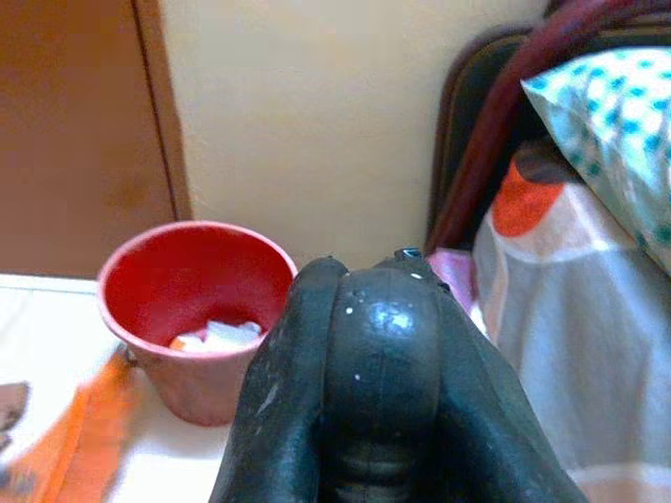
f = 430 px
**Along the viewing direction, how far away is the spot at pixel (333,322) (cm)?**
6.2 cm

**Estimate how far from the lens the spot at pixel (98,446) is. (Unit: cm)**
70.7 cm

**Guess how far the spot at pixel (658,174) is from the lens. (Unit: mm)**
341 mm

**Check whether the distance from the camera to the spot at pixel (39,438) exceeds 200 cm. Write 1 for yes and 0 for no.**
0

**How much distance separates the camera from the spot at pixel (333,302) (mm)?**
67 mm

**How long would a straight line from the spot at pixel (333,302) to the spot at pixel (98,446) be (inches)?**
32.3 in

